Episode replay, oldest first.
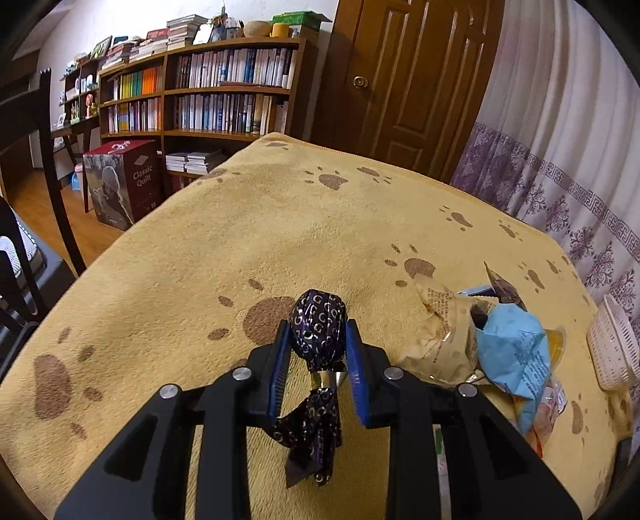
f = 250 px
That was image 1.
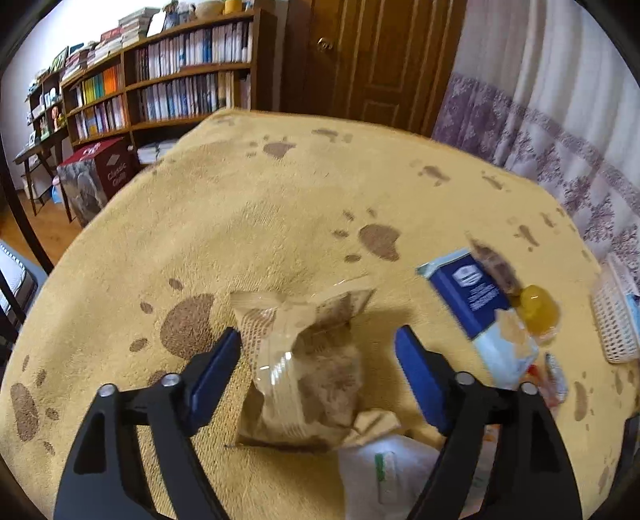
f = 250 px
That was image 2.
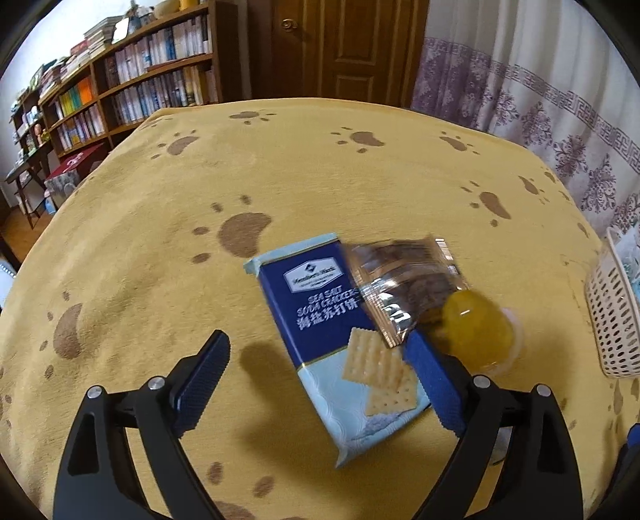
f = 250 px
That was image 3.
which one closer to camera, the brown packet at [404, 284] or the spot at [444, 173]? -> The brown packet at [404, 284].
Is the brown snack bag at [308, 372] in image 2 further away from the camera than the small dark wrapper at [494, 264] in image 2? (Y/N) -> N.
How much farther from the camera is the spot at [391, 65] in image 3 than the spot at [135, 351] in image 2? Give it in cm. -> 73.7 cm.
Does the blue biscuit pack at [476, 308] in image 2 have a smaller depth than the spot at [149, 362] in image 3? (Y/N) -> N.
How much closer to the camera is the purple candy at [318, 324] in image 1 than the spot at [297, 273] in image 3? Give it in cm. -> 2.9 cm.
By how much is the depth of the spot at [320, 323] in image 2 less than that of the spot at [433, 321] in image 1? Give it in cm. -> 5.8 cm.
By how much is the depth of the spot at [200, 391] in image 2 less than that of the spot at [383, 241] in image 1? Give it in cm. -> 19.1 cm.
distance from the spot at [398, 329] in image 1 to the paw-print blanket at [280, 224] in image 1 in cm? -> 14.4 cm.
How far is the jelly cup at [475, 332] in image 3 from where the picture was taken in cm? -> 10.2 cm.
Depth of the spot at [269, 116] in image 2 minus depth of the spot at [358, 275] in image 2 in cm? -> 18.6 cm.
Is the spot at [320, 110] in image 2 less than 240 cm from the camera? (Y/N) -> Y.
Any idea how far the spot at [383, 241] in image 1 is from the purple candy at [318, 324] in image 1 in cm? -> 17.4 cm.
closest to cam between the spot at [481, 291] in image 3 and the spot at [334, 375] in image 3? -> The spot at [334, 375] in image 3.
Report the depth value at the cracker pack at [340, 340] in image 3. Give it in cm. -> 11.6 cm.
